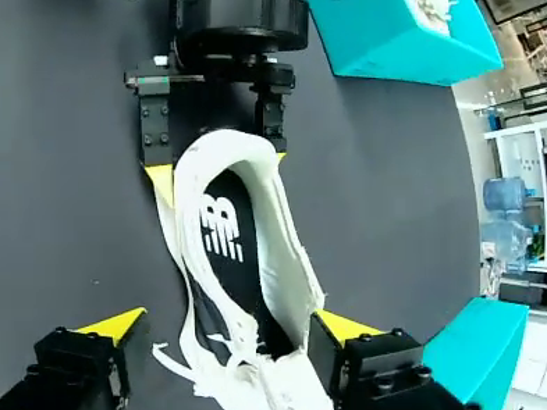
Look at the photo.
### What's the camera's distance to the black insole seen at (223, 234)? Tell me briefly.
Depth: 23.3 cm.

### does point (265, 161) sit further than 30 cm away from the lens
No.

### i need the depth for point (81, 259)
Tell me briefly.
Roughly 21.3 cm from the viewpoint.

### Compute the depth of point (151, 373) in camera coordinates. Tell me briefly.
23.3 cm from the camera.

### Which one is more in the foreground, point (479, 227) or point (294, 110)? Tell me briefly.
Closer: point (294, 110)

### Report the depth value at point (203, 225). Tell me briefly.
Close to 22.5 cm.

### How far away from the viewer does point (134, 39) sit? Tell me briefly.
Its depth is about 23.5 cm.

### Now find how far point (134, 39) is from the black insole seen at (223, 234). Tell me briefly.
It comes to 21.4 cm.

